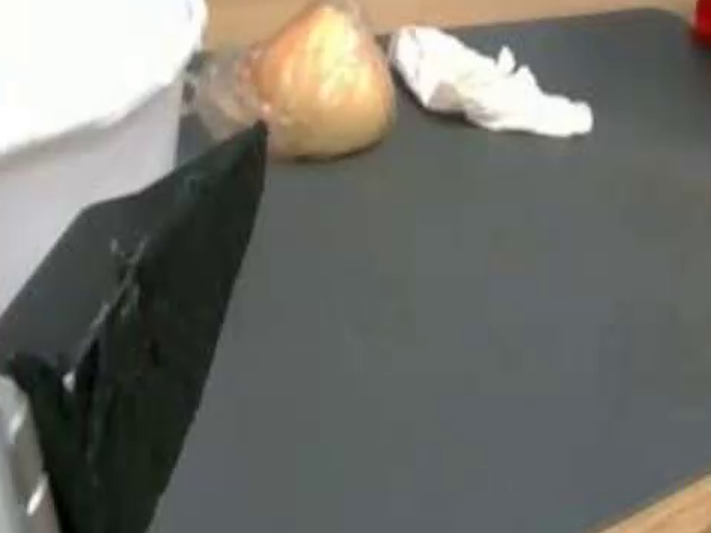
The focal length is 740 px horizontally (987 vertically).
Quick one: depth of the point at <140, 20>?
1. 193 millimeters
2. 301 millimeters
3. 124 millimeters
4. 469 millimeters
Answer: 2. 301 millimeters
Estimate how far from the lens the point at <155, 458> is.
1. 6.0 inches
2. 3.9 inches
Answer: 2. 3.9 inches
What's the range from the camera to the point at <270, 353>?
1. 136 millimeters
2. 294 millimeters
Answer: 2. 294 millimeters
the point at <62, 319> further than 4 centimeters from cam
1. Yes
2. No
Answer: 1. Yes
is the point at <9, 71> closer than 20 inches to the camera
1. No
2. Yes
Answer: 2. Yes
